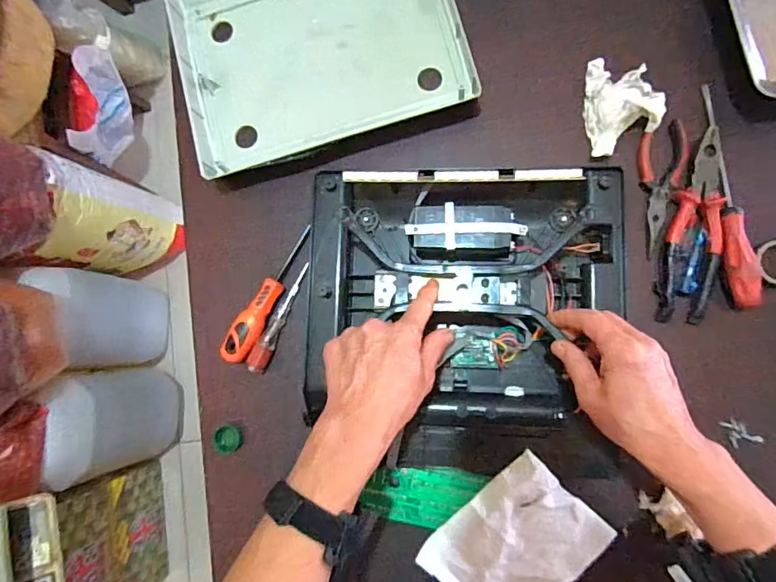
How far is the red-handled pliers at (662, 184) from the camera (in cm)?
54.3
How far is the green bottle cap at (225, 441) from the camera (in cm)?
56.6
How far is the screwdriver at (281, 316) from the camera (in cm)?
57.5
